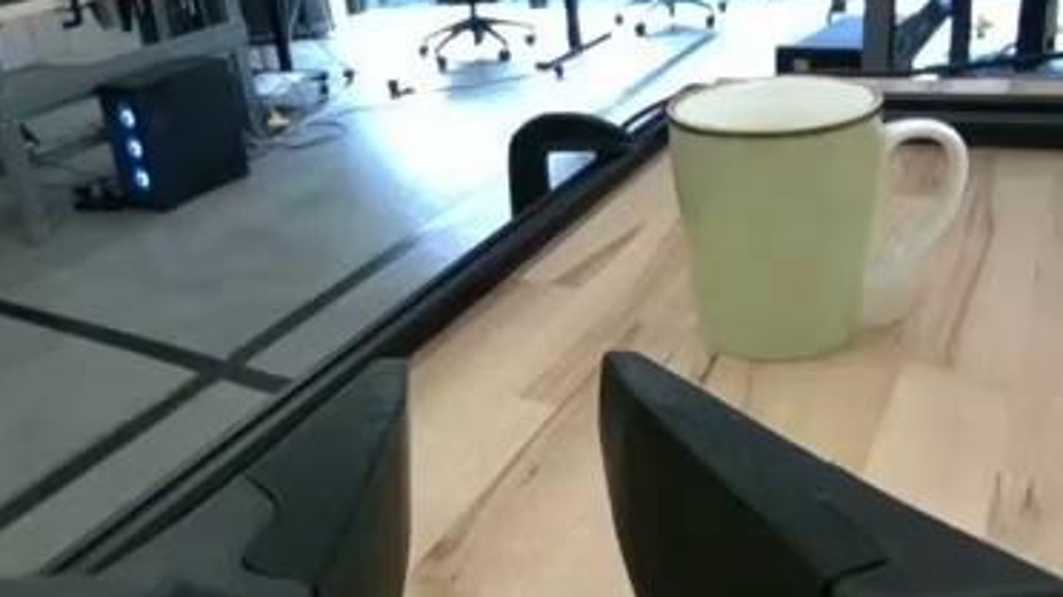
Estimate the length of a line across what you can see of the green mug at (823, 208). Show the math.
Physical size ≈ 12.9 cm
Opposite edges: (813, 78), (835, 348)
Apparent size = √((835 - 813)² + (348 - 78)²) = 271 px
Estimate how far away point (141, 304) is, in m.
2.691
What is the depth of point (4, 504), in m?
1.838
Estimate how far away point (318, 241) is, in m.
2.967
